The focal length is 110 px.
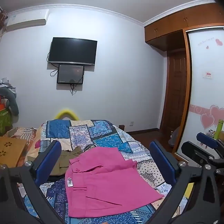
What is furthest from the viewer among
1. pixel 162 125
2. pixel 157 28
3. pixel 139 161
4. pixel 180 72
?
pixel 162 125

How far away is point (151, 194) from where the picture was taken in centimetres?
27.6

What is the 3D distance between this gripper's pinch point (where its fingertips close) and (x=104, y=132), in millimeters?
798

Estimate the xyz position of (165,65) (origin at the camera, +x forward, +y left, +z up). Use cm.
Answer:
(223.2, -136.0, 116.2)

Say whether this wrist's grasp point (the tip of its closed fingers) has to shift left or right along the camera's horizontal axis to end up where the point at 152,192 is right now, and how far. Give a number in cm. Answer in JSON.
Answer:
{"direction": "right", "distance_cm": 16.4}

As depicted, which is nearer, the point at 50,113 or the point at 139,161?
the point at 139,161

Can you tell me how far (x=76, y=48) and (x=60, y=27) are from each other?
553 millimetres

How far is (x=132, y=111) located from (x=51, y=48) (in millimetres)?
1889

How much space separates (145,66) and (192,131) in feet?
5.12

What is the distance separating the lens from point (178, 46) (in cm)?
162.6

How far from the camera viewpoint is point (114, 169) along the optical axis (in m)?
0.43

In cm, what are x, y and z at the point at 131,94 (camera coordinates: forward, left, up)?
(203.6, -38.5, 34.1)

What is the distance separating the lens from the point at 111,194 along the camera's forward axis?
0.27m

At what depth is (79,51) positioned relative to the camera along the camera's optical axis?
54.66 inches

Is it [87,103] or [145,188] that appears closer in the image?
[145,188]

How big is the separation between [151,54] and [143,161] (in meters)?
2.26

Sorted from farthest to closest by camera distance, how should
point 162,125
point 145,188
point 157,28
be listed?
point 162,125 > point 157,28 > point 145,188

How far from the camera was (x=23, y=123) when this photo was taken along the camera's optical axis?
4.298 ft

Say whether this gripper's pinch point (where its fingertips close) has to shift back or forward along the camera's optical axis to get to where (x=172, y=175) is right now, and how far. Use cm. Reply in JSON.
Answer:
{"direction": "back", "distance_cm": 6.1}

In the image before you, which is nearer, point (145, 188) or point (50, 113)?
point (145, 188)

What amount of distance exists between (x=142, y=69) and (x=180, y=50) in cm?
109.9

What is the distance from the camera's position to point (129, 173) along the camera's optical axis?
0.41 meters

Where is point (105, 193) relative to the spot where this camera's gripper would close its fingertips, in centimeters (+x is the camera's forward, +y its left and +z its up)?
(14.3, 0.8, -23.6)

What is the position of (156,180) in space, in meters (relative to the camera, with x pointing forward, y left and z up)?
(0.434, -0.236, -0.353)

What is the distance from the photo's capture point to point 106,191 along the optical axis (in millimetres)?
282

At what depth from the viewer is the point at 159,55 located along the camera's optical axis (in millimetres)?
2125

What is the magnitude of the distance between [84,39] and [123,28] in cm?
89.0
